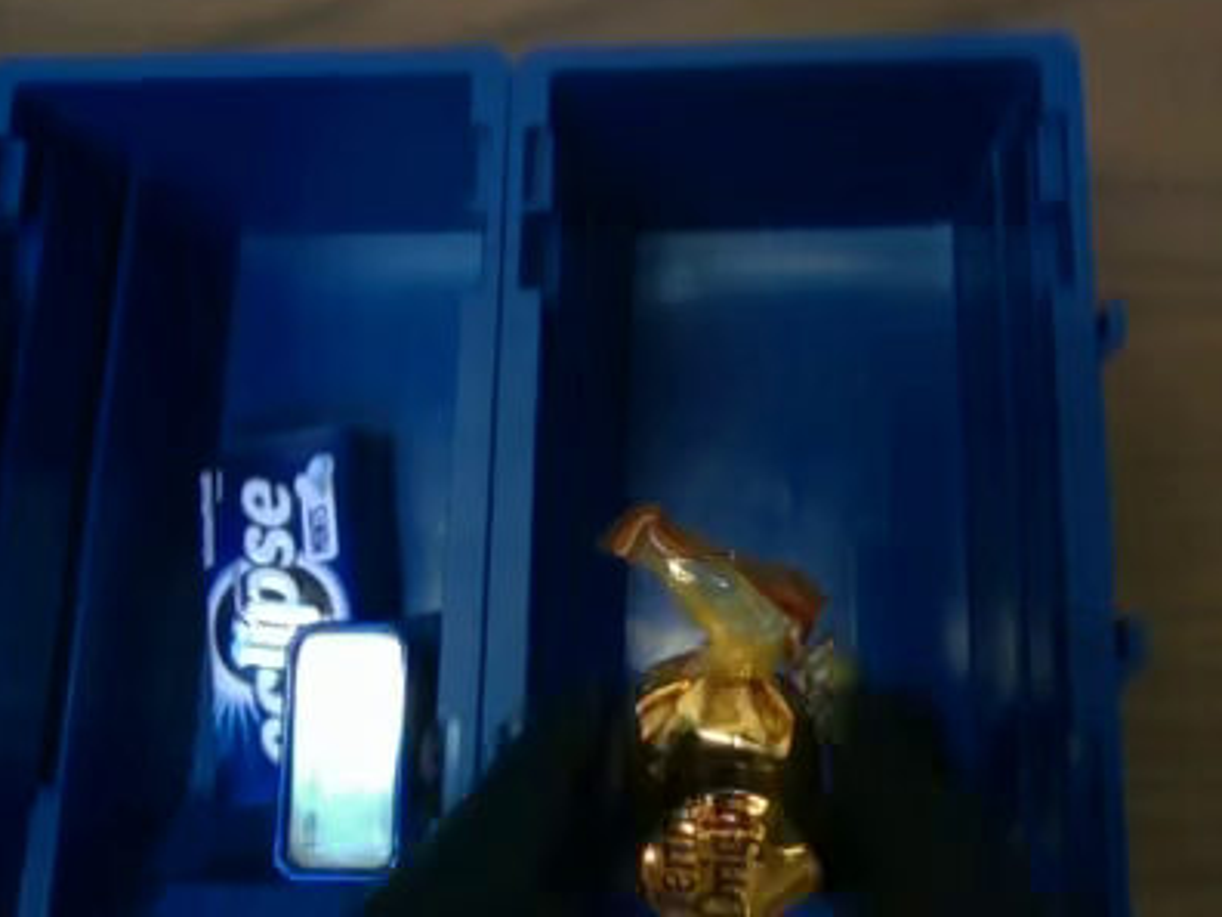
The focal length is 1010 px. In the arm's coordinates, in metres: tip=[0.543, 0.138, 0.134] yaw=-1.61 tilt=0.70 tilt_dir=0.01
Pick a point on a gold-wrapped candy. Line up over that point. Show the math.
Gold-wrapped candy: at (720, 730)
Going straight down, the gripper lands at: (732, 681)
Offset right in the picture ≈ -0.001 m
Offset up in the picture ≈ -0.003 m
Picture right, in the arm's axes = (cos(yaw), sin(yaw)) = (cos(-1.61), sin(-1.61)) = (-0.039, -0.999)
Picture up, in the arm's axes = (-sin(yaw), cos(yaw)) = (0.999, -0.039)
Move = offset right × picture right + offset up × picture up = -0.001 × (-0.039, -0.999) + (-0.003) × (0.999, -0.039) = (-0.003, 0.001) m
New position = tip + move = (0.543, 0.138) + (-0.003, 0.001) = (0.540, 0.139) m
Length of the move = √((-0.003)² + 0.001²) = 0.003 m
Lined up to begin with (within 0.02 m)? 0.003 < 0.02, so yes
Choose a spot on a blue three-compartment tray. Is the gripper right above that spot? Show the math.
Blue three-compartment tray: at (1075, 270)
Going straight down, the gripper lands at: (732, 681)
Offset right in the picture ≈ 0.054 m
Offset up in the picture ≈ 0.062 m
Picture right, in the arm's axes = (cos(yaw), sin(yaw)) = (cos(-1.61), sin(-1.61)) = (-0.039, -0.999)
Picture up, in the arm's axes = (-sin(yaw), cos(yaw)) = (0.999, -0.039)
Move = offset right × picture right + offset up × picture up = 0.054 × (-0.039, -0.999) + 0.062 × (0.999, -0.039) = (0.060, -0.056) m
New position = tip + move = (0.543, 0.138) + (0.060, -0.056) = (0.603, 0.082) m
Length of the move = √(0.060² + (-0.056)²) = 0.082 m
Lined up (within 0.02 m)? 0.082 ≥ 0.02, so no
